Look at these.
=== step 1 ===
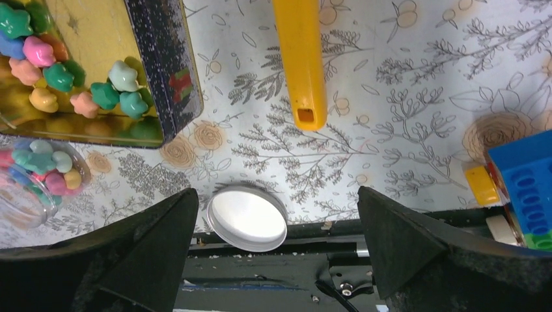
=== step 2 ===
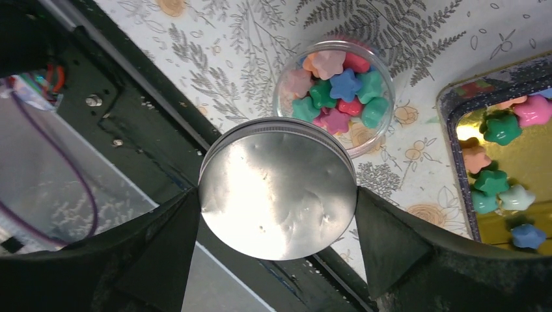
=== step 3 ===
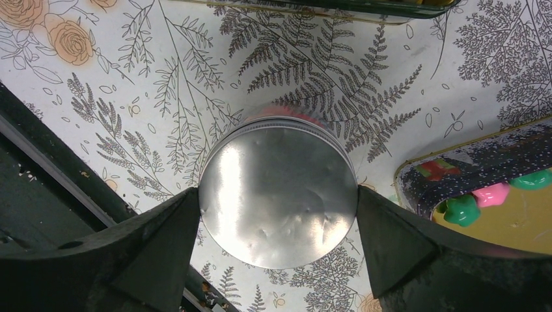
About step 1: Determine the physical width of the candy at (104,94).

0.9 inches

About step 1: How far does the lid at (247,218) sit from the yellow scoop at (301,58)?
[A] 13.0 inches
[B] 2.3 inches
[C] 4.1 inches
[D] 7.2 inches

D

